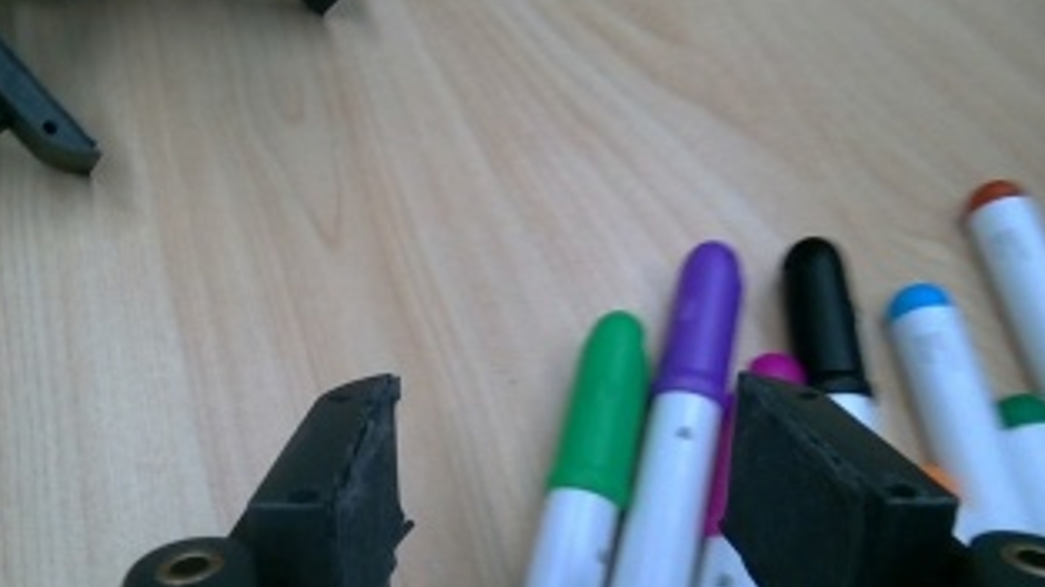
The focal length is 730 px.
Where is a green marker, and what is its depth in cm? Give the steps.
Pixel: (602, 405)
Endpoints: (538, 540), (609, 557)
Apparent span = √((609 − 538)² + (557 − 540)²) = 73 px
Real span ≈ 1.4 cm
Distance from the camera = focal length × real span / apparent span = 730 × 1.4 / 73 = 14.0 cm
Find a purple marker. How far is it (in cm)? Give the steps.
Pixel: (696, 335)
Endpoints: (632, 505), (700, 519)
Apparent span = √((700 − 632)² + (519 − 505)²) = 69 px
Real span ≈ 1.4 cm
Distance from the camera = focal length × real span / apparent span = 730 × 1.4 / 69 = 14.8 cm
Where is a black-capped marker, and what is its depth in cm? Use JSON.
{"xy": [819, 305], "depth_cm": 17.1}
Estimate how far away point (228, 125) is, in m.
0.21
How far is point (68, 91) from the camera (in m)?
0.21
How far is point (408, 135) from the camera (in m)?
0.21
